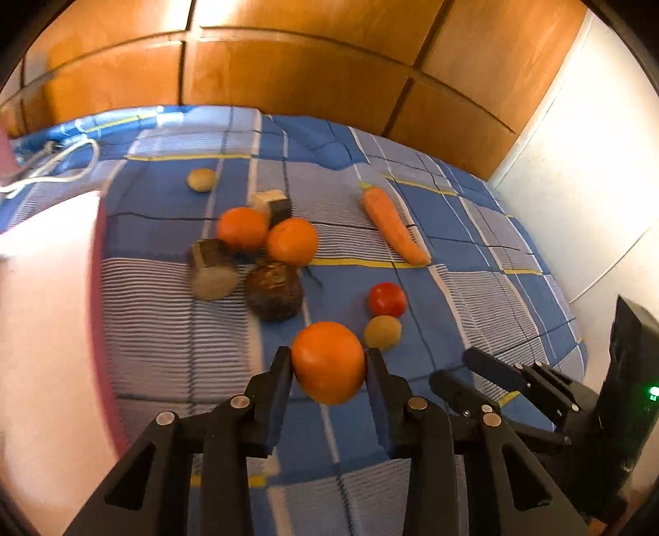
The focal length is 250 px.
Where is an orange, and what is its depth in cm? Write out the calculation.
Location: (328, 360)
Edges: (294, 371), (363, 354)
Apparent size = √((363 - 294)² + (371 - 354)²) = 71 px
True size ≈ 3.2 cm
Distance = focal length · true size / apparent size = 250 · 3.2 / 71 = 11.3 cm
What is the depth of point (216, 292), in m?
0.158
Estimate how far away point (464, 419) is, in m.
0.071
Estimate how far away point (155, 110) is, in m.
0.270
